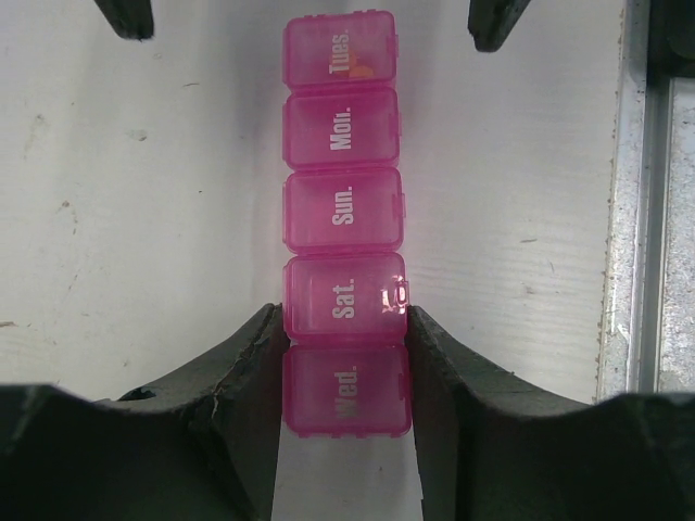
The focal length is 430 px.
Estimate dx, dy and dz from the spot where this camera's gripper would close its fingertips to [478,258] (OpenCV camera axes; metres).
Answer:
(0.047, -0.020, 0.005)

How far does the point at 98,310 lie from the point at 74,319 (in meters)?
0.011

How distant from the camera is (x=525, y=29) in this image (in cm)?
16.3

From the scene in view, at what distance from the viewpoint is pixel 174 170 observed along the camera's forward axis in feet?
0.568

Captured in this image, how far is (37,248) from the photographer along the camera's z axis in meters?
0.176

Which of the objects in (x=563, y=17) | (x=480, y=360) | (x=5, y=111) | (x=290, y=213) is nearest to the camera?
(x=480, y=360)

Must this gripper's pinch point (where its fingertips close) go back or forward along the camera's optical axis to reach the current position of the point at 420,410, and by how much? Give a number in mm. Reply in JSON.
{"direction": "back", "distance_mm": 34}

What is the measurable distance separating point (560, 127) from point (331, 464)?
0.487 feet

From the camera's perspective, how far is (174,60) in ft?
0.589

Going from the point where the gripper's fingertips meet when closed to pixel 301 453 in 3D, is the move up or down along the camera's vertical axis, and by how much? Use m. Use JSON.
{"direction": "down", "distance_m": 0.050}

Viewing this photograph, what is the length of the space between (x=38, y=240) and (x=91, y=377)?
2.46 inches

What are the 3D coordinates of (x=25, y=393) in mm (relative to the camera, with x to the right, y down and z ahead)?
(-27, 11, 35)

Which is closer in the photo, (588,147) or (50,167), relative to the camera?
(588,147)

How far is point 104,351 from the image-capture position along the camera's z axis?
167 mm

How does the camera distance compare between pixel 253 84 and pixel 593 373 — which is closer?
pixel 593 373

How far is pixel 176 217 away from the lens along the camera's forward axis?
170 millimetres

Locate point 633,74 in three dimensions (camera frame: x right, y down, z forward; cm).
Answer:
(10.7, -7.1, 15.7)

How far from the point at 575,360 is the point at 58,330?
19.7cm

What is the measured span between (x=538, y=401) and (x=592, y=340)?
95 millimetres

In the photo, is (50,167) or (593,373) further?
(50,167)

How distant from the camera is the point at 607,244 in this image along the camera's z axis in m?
0.150

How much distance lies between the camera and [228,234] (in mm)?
167

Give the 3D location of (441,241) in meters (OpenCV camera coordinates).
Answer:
(0.034, -0.009, 0.156)

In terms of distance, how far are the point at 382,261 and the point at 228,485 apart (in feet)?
0.259

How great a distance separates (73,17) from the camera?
0.188 meters

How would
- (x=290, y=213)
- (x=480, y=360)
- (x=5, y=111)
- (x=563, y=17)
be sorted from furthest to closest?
1. (x=5, y=111)
2. (x=563, y=17)
3. (x=290, y=213)
4. (x=480, y=360)

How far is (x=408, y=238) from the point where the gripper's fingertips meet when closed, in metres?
0.037
